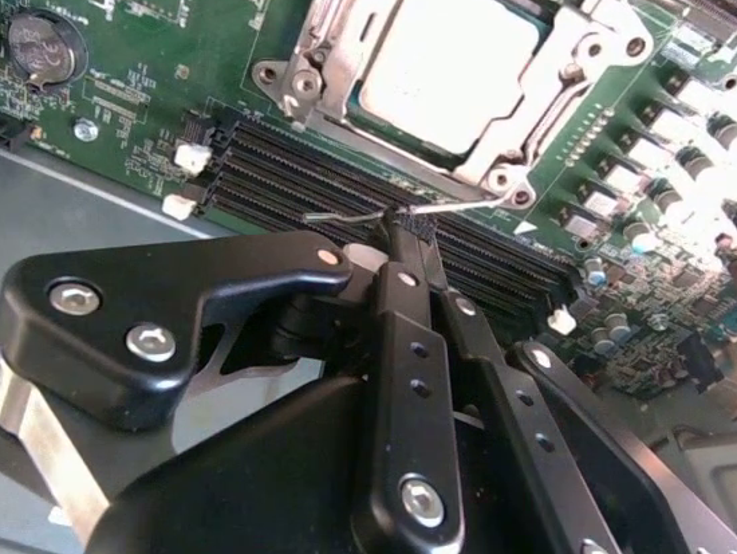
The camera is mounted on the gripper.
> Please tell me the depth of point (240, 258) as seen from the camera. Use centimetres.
9.9 cm
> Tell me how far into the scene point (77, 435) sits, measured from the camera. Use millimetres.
66 mm
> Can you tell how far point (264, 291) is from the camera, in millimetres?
97 mm
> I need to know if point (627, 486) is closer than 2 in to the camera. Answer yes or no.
no
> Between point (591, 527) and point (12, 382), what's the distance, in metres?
0.081 m
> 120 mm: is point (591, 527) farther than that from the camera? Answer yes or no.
no
